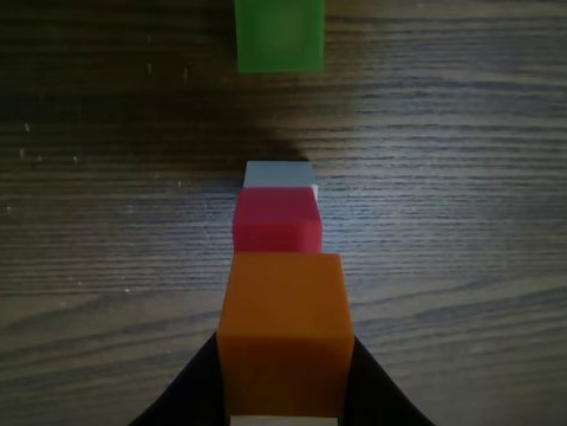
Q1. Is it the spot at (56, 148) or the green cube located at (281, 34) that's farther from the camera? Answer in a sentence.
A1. The spot at (56, 148) is further.

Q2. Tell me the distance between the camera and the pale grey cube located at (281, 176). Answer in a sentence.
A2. It's roughly 13.8 centimeters from the lens.

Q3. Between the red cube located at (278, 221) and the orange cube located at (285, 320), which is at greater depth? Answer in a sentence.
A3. It would be the red cube.

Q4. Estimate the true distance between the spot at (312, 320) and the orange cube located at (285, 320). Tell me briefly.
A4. Close to 0.5 centimeters.

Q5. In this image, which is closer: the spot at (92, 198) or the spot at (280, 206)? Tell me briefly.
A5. The spot at (280, 206), by the look of it.

